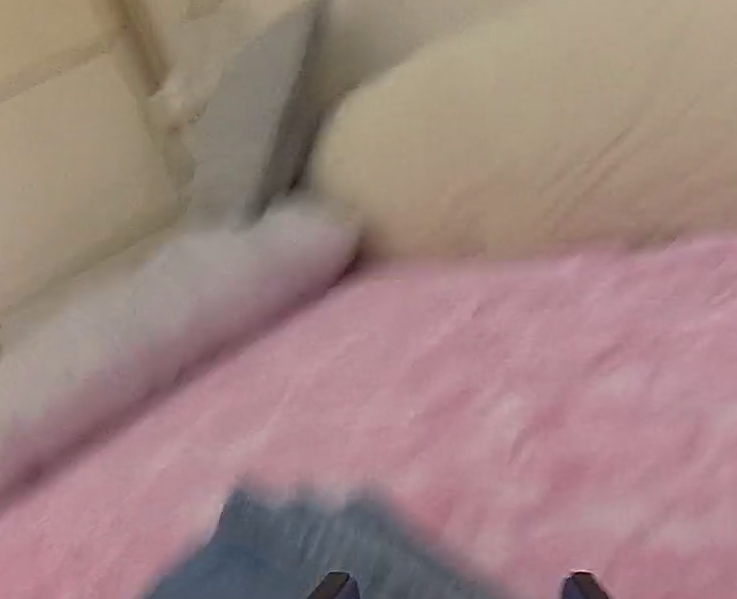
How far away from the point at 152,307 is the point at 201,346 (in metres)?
0.082

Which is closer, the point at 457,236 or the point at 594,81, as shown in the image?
the point at 594,81

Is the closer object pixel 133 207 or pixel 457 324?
pixel 457 324

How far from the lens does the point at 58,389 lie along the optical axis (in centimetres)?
84.5

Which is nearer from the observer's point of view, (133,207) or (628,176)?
(628,176)

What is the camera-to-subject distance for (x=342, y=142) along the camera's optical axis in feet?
3.131

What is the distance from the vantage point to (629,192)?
0.611 m

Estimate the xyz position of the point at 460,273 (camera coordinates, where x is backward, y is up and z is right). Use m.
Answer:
(-0.769, 0.027, 0.095)

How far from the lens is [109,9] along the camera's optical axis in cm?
195.8

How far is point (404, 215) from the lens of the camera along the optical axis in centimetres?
87.8

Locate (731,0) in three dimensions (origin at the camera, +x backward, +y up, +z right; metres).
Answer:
(-0.510, 0.254, 0.281)

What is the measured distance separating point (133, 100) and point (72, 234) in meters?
0.417

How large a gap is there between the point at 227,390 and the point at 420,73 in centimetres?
40.5

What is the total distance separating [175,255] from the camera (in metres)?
0.960

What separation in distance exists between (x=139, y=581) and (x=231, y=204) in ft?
2.170

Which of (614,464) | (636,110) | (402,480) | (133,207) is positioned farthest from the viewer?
(133,207)

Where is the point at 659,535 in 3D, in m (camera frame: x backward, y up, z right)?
(-0.242, -0.084, 0.105)

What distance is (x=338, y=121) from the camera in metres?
0.960

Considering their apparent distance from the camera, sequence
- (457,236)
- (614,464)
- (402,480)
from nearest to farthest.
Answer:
1. (614,464)
2. (402,480)
3. (457,236)

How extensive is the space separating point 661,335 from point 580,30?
0.343 m

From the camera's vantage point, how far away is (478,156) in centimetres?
74.5

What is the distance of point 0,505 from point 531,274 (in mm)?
660

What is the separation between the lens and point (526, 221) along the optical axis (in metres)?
0.720
